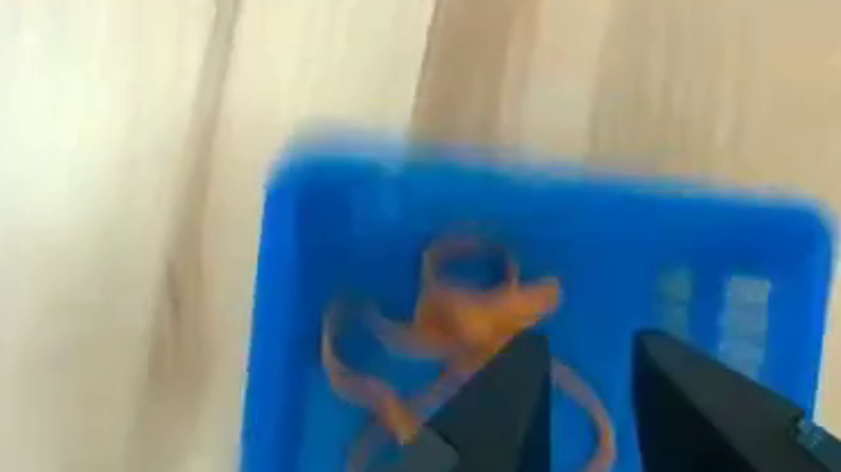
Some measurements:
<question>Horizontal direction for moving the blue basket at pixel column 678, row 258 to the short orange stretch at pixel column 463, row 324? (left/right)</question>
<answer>left</answer>
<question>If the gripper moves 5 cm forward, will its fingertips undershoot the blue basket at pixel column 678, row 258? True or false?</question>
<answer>true</answer>
